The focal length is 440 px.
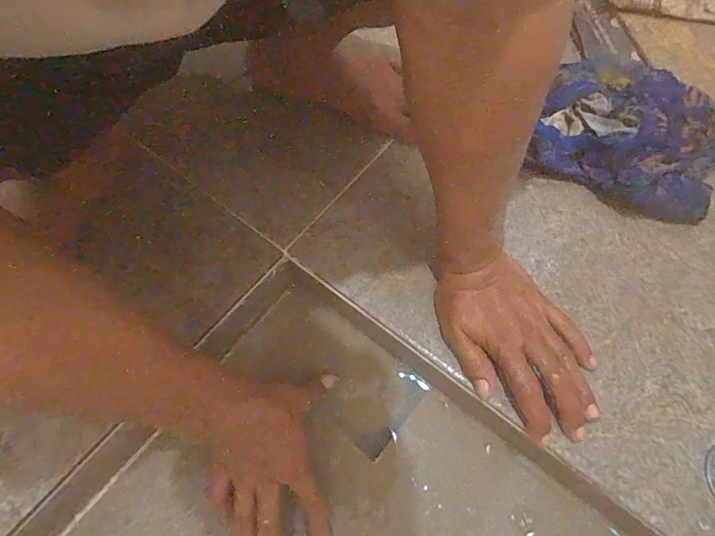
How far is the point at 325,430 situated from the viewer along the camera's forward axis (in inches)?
19.15

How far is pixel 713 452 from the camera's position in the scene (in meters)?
0.39

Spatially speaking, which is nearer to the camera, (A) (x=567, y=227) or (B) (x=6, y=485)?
(B) (x=6, y=485)

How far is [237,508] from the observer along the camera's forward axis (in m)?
0.43

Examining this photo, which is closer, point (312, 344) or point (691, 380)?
point (691, 380)

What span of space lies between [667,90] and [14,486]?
0.78m

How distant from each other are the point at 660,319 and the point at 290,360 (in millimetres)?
396

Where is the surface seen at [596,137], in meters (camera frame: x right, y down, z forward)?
(0.281, -0.153, 0.485)

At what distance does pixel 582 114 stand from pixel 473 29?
332mm

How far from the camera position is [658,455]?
38.9 cm

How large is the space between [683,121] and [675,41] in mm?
184

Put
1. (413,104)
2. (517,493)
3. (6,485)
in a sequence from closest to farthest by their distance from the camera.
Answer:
(413,104) < (6,485) < (517,493)

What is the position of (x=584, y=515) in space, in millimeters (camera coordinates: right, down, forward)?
(231, 248, 450)

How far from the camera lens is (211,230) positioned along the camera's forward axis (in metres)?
0.48

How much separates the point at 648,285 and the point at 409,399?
288mm

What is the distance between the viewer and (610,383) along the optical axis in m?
0.41

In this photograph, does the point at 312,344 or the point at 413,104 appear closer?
the point at 413,104

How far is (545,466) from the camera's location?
0.46m

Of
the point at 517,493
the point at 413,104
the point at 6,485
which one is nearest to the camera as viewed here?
the point at 413,104

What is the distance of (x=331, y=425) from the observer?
491 mm

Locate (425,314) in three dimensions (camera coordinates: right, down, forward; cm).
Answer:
(7.0, 4.5, 44.7)

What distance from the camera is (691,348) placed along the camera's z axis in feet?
1.39

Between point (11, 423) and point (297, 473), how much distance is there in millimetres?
260
